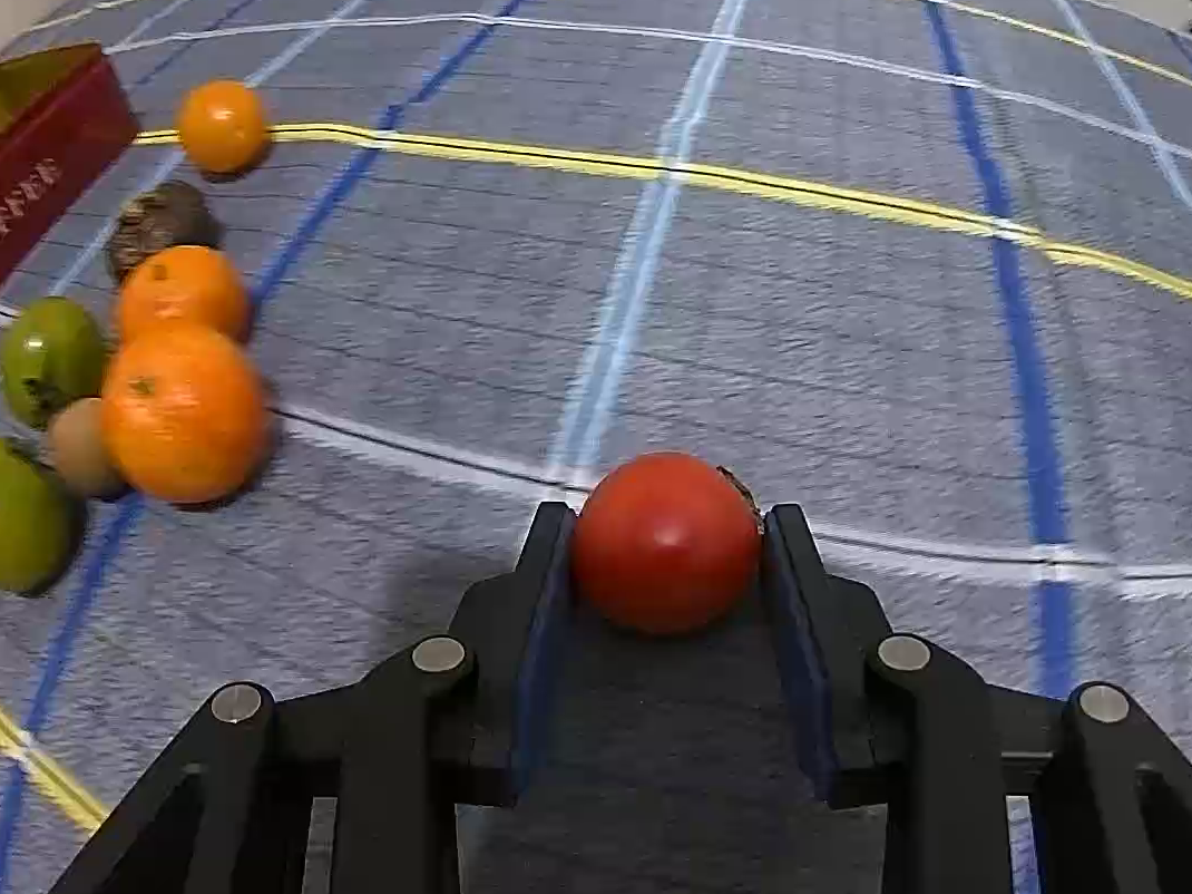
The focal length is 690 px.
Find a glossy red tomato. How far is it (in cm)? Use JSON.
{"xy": [668, 534], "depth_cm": 10.1}
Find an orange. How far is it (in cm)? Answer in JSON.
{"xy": [185, 418], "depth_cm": 11.3}
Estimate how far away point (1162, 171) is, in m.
0.230
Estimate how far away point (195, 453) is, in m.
0.115
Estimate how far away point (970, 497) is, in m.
0.136
